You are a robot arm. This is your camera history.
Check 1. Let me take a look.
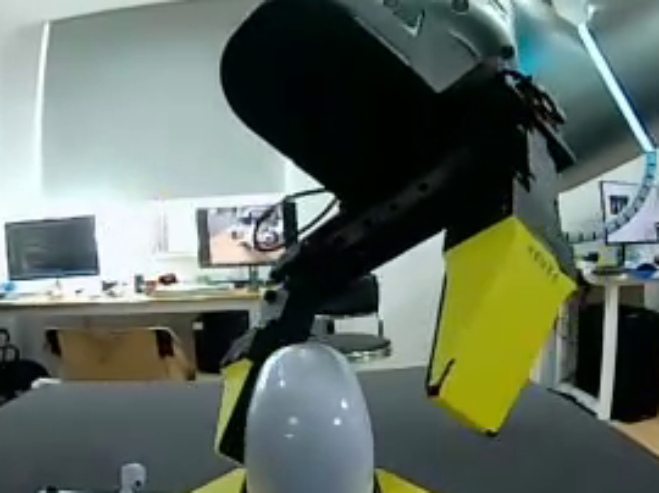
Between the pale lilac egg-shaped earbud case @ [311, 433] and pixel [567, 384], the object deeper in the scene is pixel [567, 384].
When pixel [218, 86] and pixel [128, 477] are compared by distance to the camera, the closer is pixel [128, 477].
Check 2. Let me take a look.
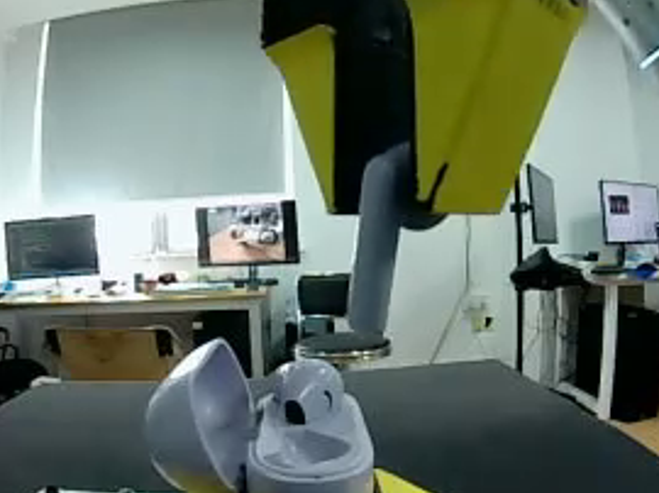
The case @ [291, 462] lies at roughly 0.3 ft from the camera.
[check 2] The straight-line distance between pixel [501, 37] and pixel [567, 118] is 10.4 ft.
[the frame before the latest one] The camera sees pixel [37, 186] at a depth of 9.1 ft.
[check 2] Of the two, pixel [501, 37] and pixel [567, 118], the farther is pixel [567, 118].
